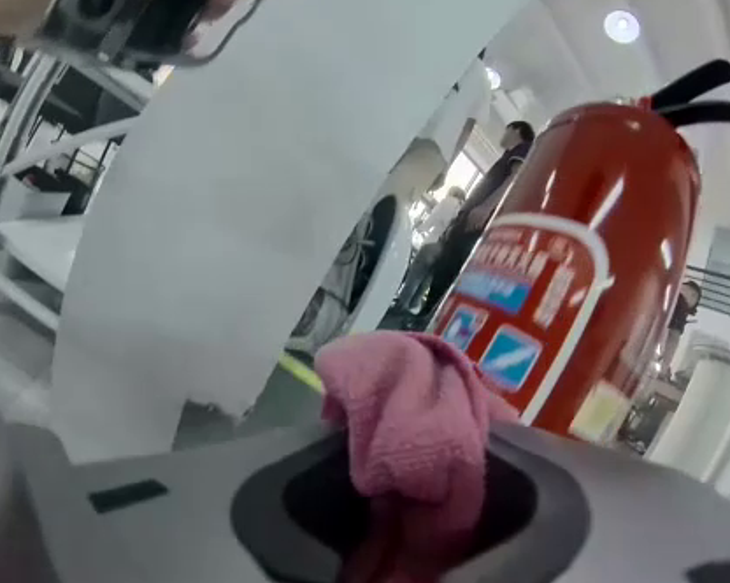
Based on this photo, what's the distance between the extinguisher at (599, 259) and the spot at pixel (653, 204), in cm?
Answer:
roughly 4.1 cm
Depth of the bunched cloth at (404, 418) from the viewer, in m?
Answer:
roughly 0.074 m
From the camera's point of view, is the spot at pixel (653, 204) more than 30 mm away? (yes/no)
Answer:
yes
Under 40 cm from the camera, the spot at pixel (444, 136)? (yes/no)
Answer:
no
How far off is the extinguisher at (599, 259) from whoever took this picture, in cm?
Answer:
roughly 7.7 cm
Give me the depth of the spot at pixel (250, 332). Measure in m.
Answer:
roughly 0.292 m
